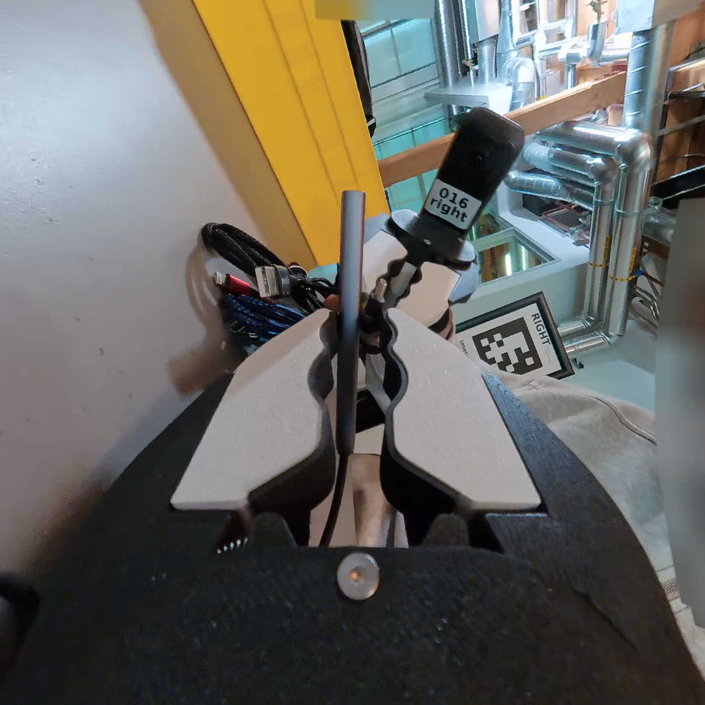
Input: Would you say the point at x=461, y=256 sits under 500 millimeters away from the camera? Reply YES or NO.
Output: YES.
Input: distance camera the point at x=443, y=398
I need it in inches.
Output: Around 3.4 inches.
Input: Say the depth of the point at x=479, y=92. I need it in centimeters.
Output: Around 385.4 centimeters.
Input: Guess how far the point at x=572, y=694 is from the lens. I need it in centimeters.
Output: Around 4.1 centimeters.
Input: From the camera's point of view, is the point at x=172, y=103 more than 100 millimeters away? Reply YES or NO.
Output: YES.
